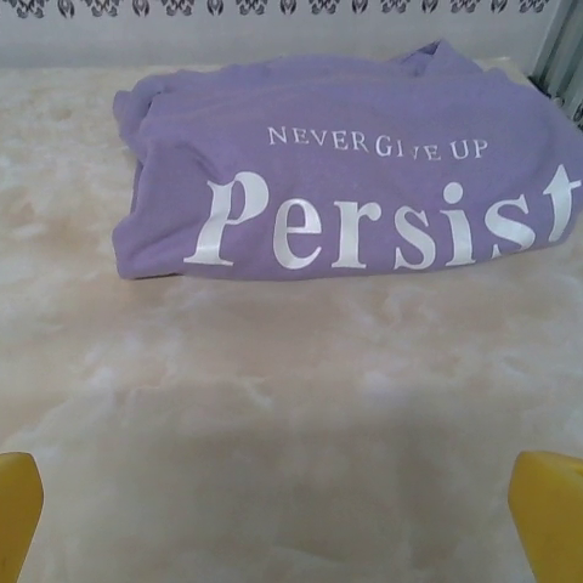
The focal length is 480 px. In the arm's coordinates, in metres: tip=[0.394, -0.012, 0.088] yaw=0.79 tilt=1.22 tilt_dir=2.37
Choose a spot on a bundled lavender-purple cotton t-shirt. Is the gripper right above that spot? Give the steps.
Bundled lavender-purple cotton t-shirt: at (296, 167)
Where the gripper would land: (278, 580)
Offset right in the picture ~ 0.011 m
Offset up in the picture ~ 0.161 m
Picture right, in the arm's axes = (cos(yaw), sin(yaw)) = (cos(0.79), sin(0.79)) = (0.704, 0.710)
Picture up, in the arm's axes = (-sin(yaw), cos(yaw)) = (-0.710, 0.704)
Move = offset right * picture right + offset up * picture up = 0.011 * (0.704, 0.710) + 0.161 * (-0.710, 0.704) = (-0.107, 0.121) m
New position = tip + move = (0.394, -0.012) + (-0.107, 0.121) = (0.287, 0.109) m
Length of the move = sqrt((-0.107)**2 + 0.121**2) = 0.162 m
Lined up (within 0.02 m)? 0.162 >= 0.02, so no
